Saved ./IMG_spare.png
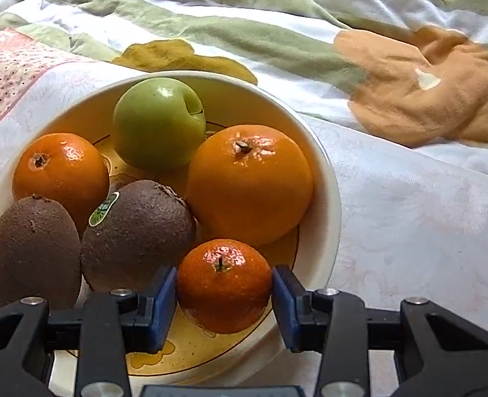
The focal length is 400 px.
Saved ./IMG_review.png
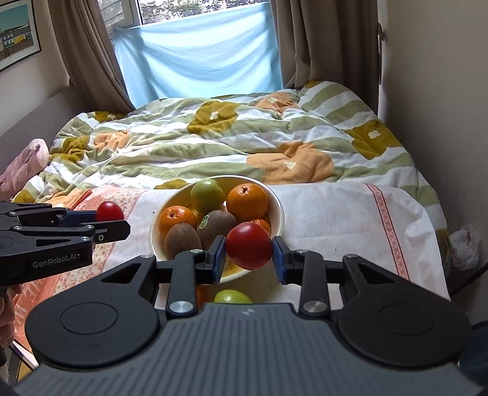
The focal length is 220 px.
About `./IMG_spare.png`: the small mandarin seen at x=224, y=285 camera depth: 130 millimetres
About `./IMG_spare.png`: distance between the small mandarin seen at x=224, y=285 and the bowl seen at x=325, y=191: 85 millimetres
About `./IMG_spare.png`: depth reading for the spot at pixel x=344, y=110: 501 millimetres
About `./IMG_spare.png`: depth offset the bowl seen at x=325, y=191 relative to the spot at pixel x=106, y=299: 100 millimetres
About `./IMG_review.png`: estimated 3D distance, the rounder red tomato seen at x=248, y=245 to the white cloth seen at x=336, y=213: 256 millimetres
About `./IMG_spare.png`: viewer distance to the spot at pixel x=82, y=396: 56 millimetres
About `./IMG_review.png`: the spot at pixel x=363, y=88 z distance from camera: 1188 millimetres
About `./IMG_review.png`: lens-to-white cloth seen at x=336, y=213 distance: 345 millimetres
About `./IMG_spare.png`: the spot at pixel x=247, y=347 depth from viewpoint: 159 millimetres
